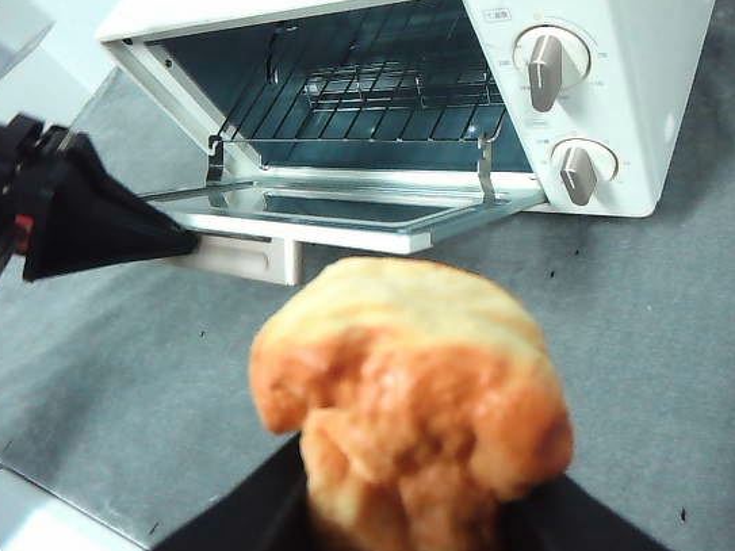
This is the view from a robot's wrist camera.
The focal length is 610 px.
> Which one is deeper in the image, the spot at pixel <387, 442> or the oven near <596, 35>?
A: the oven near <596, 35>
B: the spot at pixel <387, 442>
A
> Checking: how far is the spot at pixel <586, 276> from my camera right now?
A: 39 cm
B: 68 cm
A
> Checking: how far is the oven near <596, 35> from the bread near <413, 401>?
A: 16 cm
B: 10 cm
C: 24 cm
C
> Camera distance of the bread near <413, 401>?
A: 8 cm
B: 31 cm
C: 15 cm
A
